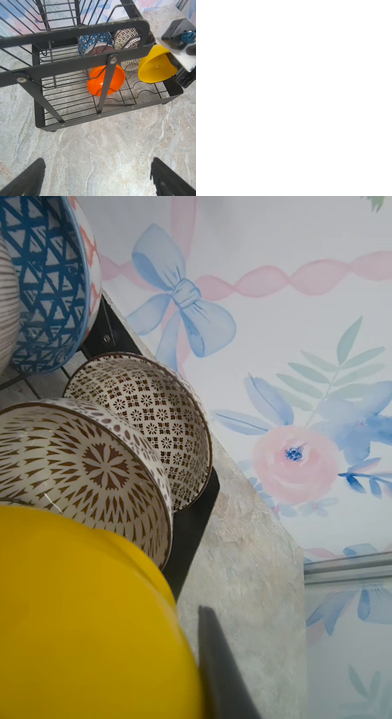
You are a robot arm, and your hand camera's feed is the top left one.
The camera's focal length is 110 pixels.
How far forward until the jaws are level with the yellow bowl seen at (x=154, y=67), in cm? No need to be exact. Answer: ~25 cm
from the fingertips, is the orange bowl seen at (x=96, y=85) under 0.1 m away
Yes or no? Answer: no
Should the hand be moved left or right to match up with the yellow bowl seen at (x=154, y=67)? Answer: right
